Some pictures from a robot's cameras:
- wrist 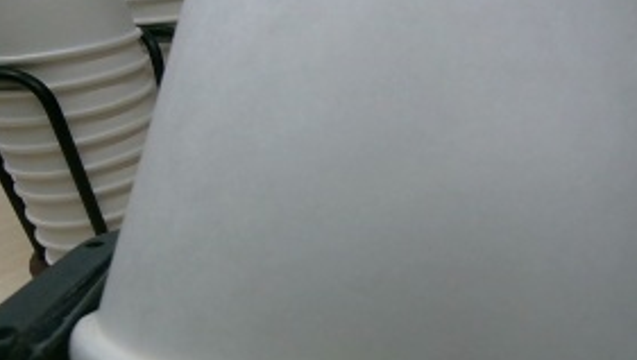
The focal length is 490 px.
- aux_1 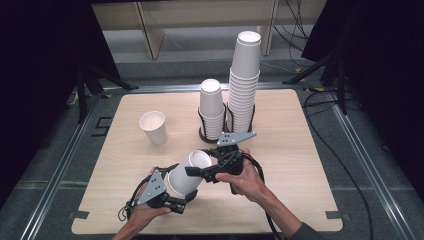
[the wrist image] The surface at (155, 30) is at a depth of 300 millimeters.
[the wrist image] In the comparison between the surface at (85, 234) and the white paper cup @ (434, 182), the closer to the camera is the white paper cup @ (434, 182).
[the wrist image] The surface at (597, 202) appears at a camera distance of 51 millimeters.
